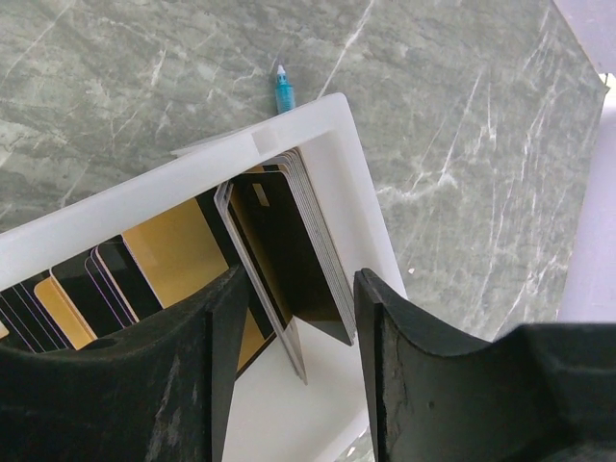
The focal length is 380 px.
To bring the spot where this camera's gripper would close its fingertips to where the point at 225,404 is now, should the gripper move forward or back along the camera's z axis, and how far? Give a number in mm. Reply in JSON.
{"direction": "back", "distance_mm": 37}

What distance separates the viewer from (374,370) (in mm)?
99

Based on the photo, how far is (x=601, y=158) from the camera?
45.5cm

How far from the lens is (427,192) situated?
0.902ft

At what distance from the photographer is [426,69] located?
10.31 inches

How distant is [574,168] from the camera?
1.354 feet

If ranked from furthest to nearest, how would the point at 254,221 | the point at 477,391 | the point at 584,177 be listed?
1. the point at 584,177
2. the point at 254,221
3. the point at 477,391

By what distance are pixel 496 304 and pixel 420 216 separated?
5.51 inches

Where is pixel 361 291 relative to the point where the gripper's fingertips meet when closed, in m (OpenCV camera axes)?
(0.018, 0.003, -0.027)

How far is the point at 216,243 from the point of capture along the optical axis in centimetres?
16.5

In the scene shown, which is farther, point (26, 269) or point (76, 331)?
point (76, 331)

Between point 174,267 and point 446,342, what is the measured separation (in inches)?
4.63

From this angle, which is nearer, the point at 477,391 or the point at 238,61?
the point at 477,391

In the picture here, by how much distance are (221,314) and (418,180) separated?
19.7 centimetres

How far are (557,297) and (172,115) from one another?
0.44 metres

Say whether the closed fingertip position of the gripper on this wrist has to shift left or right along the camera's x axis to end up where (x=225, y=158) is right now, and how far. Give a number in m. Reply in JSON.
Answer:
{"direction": "left", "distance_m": 0.022}

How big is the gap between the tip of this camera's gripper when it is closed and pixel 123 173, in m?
0.09

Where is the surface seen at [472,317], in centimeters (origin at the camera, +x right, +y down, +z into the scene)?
(13.5, 7.7, 32.5)

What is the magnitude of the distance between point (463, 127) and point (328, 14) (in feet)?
0.46

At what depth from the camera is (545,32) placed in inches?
13.74

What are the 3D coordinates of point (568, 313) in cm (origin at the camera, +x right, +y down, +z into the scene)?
(29.9, 10.0, 44.3)

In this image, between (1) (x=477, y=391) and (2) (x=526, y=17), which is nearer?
(1) (x=477, y=391)

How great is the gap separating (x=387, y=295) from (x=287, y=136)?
59mm

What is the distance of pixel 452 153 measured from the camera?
288 mm

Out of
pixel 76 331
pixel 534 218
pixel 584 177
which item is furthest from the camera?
pixel 584 177

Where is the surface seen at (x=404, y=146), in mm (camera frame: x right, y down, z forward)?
(61, -55, 257)

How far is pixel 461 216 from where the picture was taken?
0.30 metres
